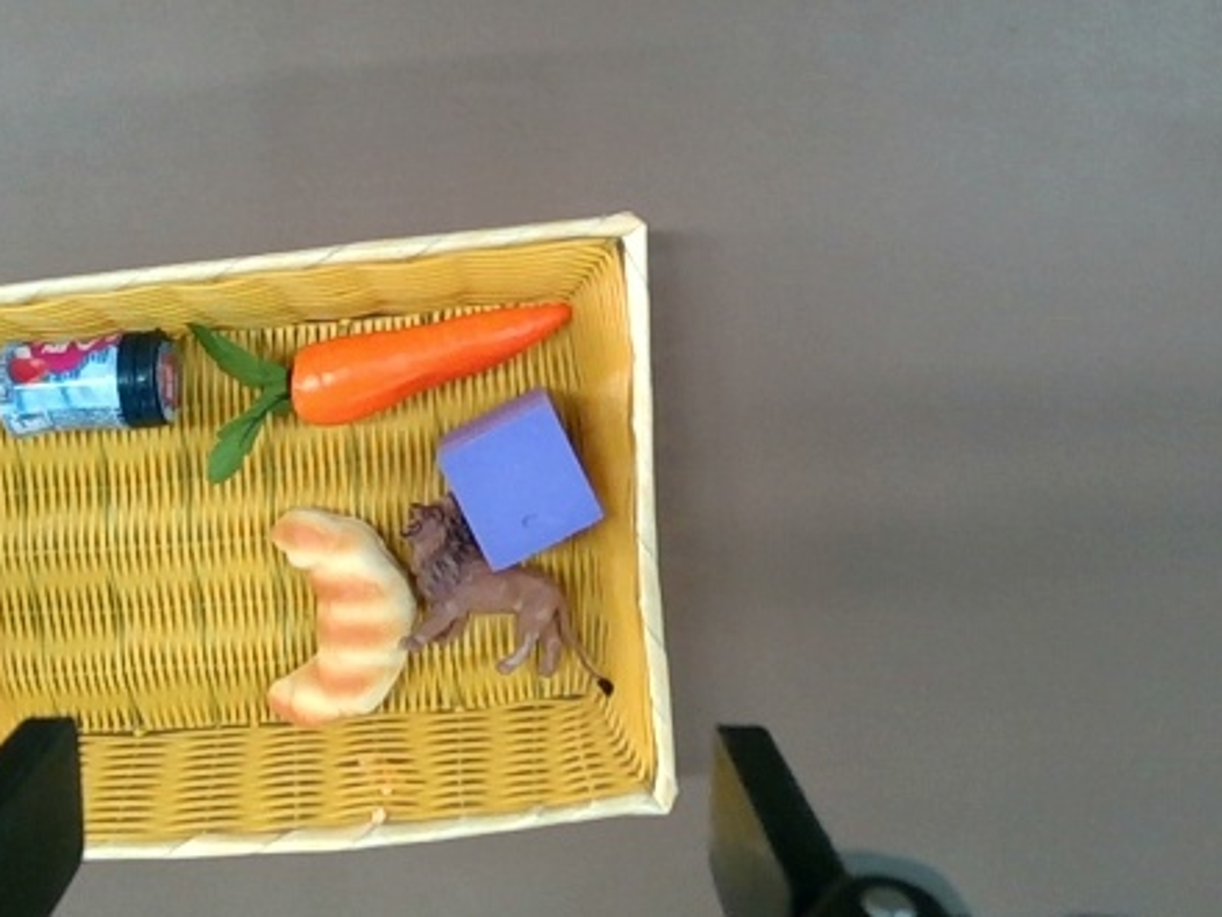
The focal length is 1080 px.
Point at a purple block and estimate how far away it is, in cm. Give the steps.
Location: (517, 479)
Endpoints: (486, 414), (552, 546)
Size in pixels = sqrt((552 - 486)**2 + (546 - 414)**2) = 148 px
Physical size ~ 6.9 cm
Distance from the camera = focal length * physical size / size in pixels = 1080 * 6.9 / 148 = 50.4 cm
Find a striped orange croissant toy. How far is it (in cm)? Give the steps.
Location: (345, 679)
Endpoints: (339, 716), (346, 517)
Size in pixels = sqrt((346 - 339)**2 + (716 - 517)**2) = 199 px
Physical size ~ 10.4 cm
Distance from the camera = focal length * physical size / size in pixels = 1080 * 10.4 / 199 = 56.4 cm
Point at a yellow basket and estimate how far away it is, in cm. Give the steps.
Location: (62, 573)
Endpoints: (226, 262), (291, 847)
Size in pixels = sqrt((291 - 226)**2 + (847 - 262)**2) = 589 px
Physical size ~ 29.1 cm
Distance from the camera = focal length * physical size / size in pixels = 1080 * 29.1 / 589 = 53.4 cm
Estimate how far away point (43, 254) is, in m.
0.56
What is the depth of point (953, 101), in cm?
54.0
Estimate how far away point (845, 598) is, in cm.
57.7
